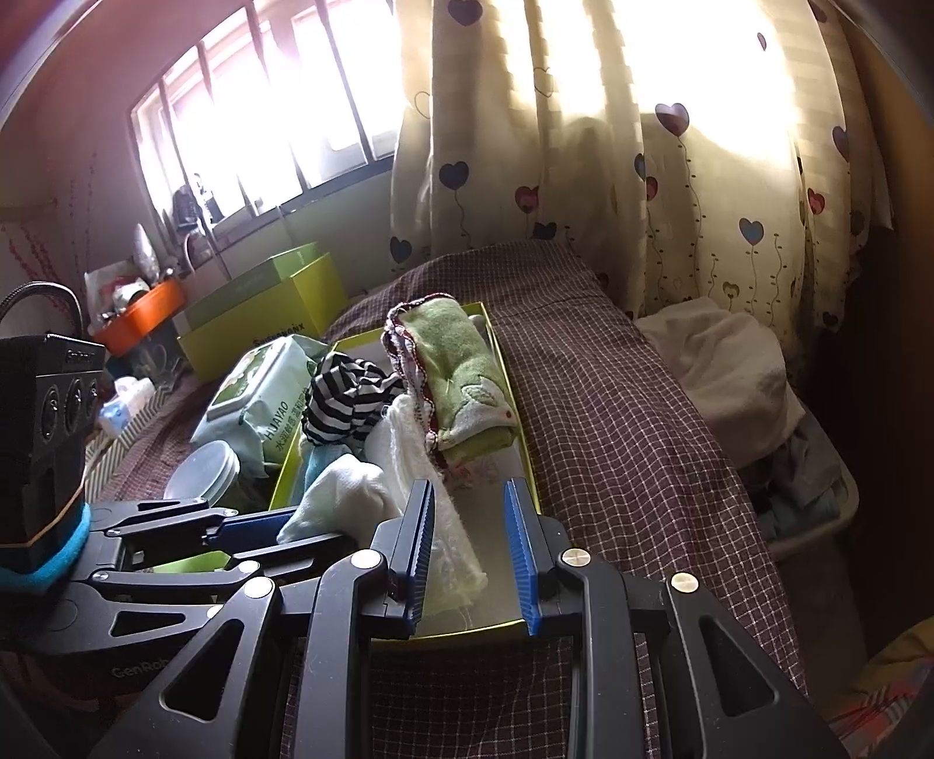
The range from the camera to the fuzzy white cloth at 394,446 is 7 inches.
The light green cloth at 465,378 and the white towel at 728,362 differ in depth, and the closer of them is the light green cloth.
